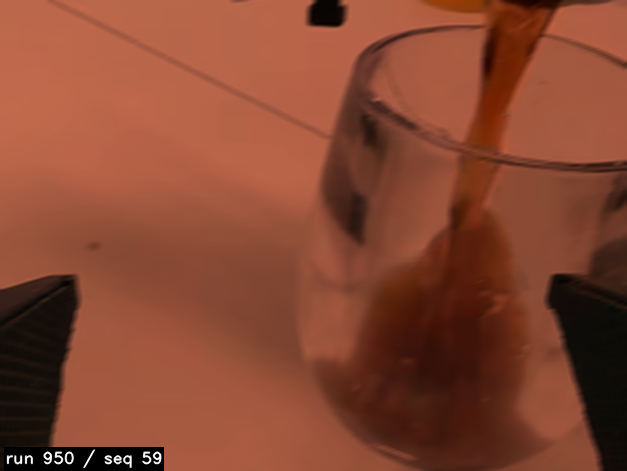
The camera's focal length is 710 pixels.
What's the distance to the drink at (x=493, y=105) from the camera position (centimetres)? 15.6
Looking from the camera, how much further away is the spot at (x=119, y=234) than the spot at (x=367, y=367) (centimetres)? 20.7
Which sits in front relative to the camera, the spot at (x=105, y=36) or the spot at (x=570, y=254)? spot at (x=570, y=254)
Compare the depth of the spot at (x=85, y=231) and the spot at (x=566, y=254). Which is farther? spot at (x=85, y=231)
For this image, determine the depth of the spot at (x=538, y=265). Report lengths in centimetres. 13.8
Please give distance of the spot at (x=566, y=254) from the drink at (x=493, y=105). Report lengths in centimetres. 3.8
